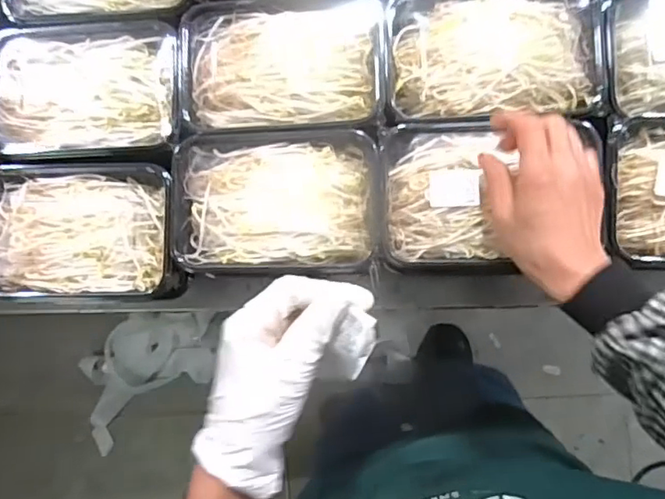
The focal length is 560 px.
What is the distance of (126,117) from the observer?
0.521 meters

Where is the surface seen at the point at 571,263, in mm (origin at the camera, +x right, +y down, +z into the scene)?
(166, 10, 401)

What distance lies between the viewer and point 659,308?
367 millimetres

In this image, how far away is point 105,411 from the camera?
1.375m

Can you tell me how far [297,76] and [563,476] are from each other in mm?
382

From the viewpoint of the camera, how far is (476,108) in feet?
1.637

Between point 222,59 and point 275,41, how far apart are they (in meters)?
0.050

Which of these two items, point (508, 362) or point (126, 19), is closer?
point (126, 19)

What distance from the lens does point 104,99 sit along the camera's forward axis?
520 mm

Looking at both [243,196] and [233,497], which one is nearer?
[233,497]

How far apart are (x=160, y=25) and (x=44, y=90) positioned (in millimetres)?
124

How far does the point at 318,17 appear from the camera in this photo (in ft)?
1.676

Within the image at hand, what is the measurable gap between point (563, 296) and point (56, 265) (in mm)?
421

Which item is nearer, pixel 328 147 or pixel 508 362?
pixel 328 147

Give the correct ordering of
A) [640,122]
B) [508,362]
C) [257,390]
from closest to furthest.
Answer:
[257,390], [640,122], [508,362]

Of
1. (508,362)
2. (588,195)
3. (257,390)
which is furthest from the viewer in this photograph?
(508,362)

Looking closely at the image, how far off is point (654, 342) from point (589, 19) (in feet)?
0.941

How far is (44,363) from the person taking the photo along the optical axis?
4.964 ft

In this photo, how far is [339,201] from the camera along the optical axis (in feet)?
1.603

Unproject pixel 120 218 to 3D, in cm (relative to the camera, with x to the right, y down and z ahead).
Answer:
(-19.3, -2.8, 50.3)

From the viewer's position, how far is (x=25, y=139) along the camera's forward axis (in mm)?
513

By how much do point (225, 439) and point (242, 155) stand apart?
0.271 metres

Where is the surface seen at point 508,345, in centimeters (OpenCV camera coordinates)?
(41.4, 22.7, 134.1)
